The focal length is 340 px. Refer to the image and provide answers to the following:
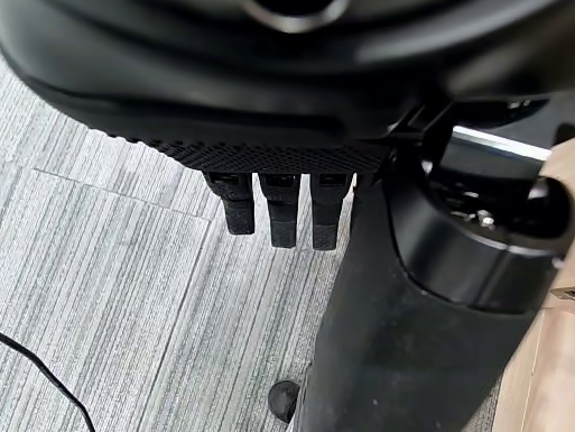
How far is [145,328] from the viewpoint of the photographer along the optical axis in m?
0.548

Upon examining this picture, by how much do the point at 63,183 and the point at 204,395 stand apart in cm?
42.4

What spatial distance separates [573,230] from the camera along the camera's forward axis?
49 millimetres

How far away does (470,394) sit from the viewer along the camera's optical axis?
58mm

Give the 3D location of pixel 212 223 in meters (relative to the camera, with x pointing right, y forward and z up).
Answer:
(-0.125, 0.578, -0.014)

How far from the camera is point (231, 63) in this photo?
47mm

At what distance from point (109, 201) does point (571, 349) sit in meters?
0.718

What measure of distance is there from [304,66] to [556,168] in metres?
0.262

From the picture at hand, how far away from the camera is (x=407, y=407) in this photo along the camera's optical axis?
0.206ft

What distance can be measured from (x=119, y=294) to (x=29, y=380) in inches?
7.27

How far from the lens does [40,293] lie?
0.567m

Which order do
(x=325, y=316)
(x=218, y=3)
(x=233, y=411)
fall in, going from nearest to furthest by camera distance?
(x=218, y=3)
(x=325, y=316)
(x=233, y=411)

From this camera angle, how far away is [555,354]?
39.8 cm

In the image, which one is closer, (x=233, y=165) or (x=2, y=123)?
(x=233, y=165)

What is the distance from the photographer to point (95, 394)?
1.761 ft

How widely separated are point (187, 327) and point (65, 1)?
55.4 cm

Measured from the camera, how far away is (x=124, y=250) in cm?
57.8

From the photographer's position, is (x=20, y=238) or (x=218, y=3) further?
(x=20, y=238)

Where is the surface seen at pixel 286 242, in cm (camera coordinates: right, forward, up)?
(-0.1, 21.4, -1.7)

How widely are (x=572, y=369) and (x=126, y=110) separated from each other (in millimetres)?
551

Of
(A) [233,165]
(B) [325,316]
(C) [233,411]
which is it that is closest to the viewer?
(B) [325,316]

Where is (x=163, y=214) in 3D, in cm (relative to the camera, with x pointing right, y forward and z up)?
(-20.7, 58.8, 0.1)

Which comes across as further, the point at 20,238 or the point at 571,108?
the point at 20,238
